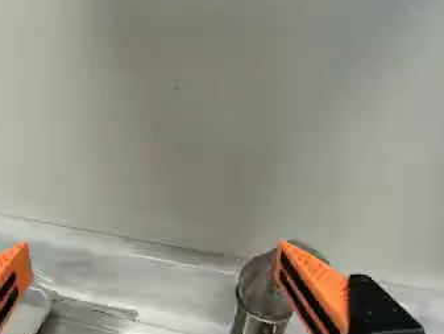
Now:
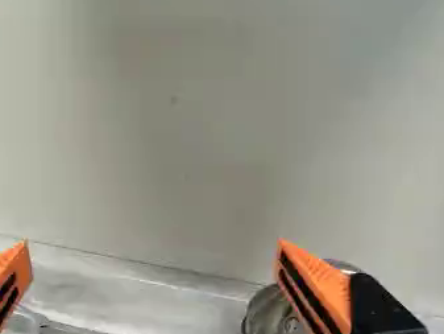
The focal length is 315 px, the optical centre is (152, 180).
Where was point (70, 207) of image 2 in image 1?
[79, 190]
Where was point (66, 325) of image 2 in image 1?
[76, 300]
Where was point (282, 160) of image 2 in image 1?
[274, 144]
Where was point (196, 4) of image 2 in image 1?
[197, 2]
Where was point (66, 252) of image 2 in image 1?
[75, 232]
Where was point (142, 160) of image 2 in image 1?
[147, 145]
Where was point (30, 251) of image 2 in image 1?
[42, 231]
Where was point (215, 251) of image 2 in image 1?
[213, 229]
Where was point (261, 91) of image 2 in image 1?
[255, 81]
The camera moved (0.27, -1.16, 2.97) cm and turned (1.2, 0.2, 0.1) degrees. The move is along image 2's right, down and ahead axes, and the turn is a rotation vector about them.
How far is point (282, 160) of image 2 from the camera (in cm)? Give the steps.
Match in image 1: (274, 144)
Lens distortion: small
With the camera's turn undone = (274, 144) rotated by (-1.2, -0.2, -0.1) degrees = (272, 151)
Disparity in x = 272 - 282 = -10 px
Pixels from centre = 272 - 152 = 120 px
Depth = (focal length * move right - pixels from centre * move ahead) / disparity = (315 * 0.27 - 120 * 2.97) / (-10) = (85.05 - 356.4) / (-10) = -271.35 / (-10) = 27.1 cm
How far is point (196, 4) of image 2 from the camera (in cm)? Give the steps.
Match in image 1: (197, 2)
Lens distortion: small
With the camera's turn undone = (197, 2) rotated by (-1.2, -0.2, -0.1) degrees = (195, 11)
Disparity in y = 11 - 4 = 7 px, too small to triangulate
Depth ≈ 23.2 cm
